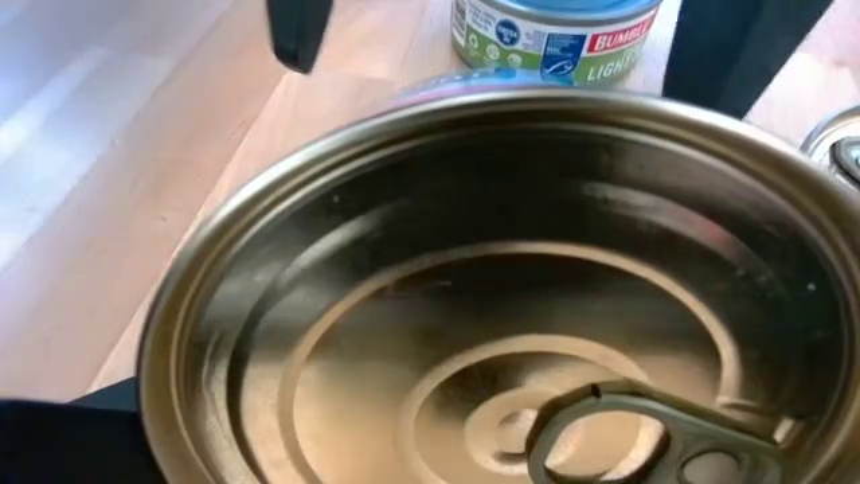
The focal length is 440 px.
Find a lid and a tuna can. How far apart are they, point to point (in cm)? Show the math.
Lid: pixel (524, 248), depth ≈ 6.4 cm
Tuna can: pixel (574, 41), depth ≈ 15.7 cm
Difference in the image plane ≈ 8.4 cm
Depth difference = 15.7 − 6.4 = 9.3 cm
Straight-line distance = √(difference in the image plane² + depth difference²) = √(8.4² + 9.3²) = 12.5 cm
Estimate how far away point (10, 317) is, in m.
0.12
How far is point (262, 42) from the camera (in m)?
0.19
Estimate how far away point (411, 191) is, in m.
0.06
